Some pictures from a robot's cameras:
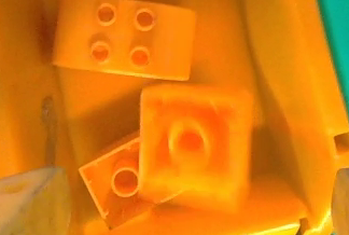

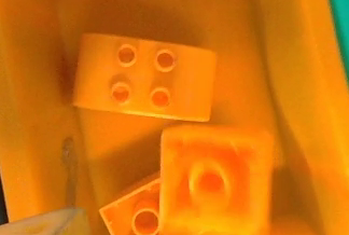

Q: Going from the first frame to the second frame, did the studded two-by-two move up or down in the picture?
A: down
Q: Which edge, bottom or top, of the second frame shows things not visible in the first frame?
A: top
